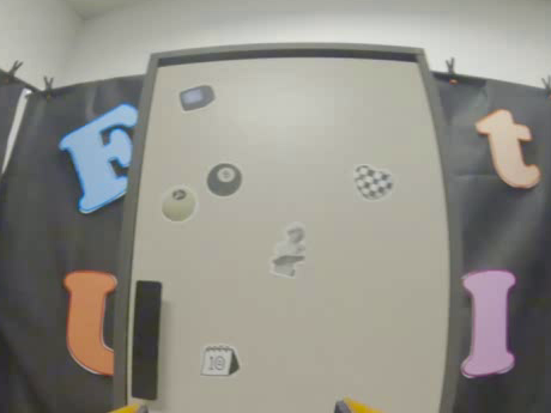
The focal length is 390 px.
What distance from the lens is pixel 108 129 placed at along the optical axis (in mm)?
1189

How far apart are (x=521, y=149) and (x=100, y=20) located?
233.5cm

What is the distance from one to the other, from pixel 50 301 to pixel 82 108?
2.588ft

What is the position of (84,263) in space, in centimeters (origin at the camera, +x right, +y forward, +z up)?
(-55.4, 101.5, -18.1)

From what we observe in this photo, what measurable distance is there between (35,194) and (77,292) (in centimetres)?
42.8

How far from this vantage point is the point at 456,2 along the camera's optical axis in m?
1.56

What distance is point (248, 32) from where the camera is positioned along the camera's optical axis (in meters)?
1.67

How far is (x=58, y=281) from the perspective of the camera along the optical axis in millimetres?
1000

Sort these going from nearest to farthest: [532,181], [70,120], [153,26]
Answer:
[532,181] < [70,120] < [153,26]

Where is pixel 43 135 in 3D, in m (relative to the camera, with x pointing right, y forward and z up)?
(-0.827, 1.207, 0.327)

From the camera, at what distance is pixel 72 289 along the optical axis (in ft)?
3.21

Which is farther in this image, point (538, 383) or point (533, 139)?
point (533, 139)

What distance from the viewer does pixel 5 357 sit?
0.91 metres

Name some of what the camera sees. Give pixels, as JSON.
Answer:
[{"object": "black vertical handle", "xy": [146, 341]}, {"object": "tall pale grey shoe cabinet", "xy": [315, 297]}]

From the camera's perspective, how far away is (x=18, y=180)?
111.2 cm

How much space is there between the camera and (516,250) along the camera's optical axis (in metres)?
0.96

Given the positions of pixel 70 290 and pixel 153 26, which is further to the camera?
pixel 153 26

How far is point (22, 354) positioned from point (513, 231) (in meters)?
1.54
